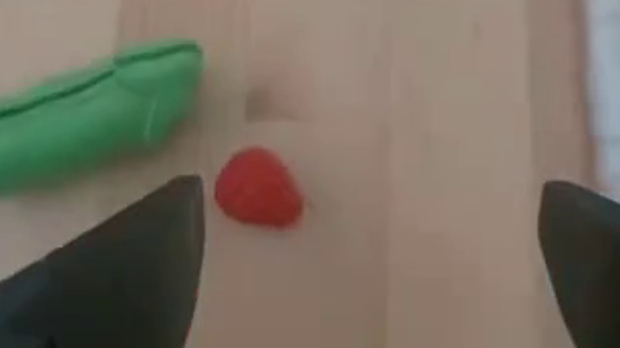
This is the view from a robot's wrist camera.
If I stand where the camera is, which way do I move my hand to go from the green pea pod near (9, 143) to the red strawberry near (254, 192), left or right?
(1) right
(2) left
(1)
If the red strawberry near (254, 192) were nudged slightly to the right from the camera's view, would the red strawberry near (254, 192) and the green pea pod near (9, 143) end up further apart or closer together?
(1) closer together
(2) further apart
(2)
